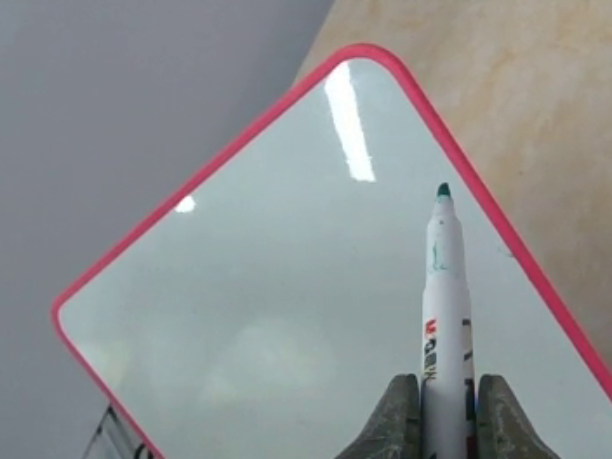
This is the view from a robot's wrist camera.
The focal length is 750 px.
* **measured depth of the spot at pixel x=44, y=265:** 0.963 m.
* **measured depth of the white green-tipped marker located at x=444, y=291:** 0.154 m.
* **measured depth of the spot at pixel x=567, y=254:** 0.500 m.
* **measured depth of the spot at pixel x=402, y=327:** 0.378 m.
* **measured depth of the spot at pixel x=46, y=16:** 0.904 m.
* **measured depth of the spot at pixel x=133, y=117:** 0.964 m.
